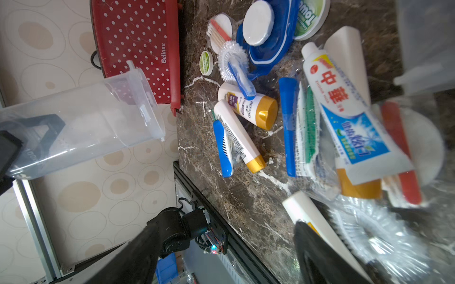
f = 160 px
**What's the lateral misalignment of the toothpaste tube @ 345,110 relative to the jaws (inches)? Format: JSON Use signs: + is right.**
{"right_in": 3.0}

**If I want the jaws centered on the toothpaste tube @ 345,110 vertically in the wrist view, how far up or down do I go (inches)? Format: JSON Count down as positive.**
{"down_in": -2.3}

**Would the hand remain short of the toothpaste tube @ 345,110 following a 3.6 inches forward move along its axis? Format: JSON**
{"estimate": false}

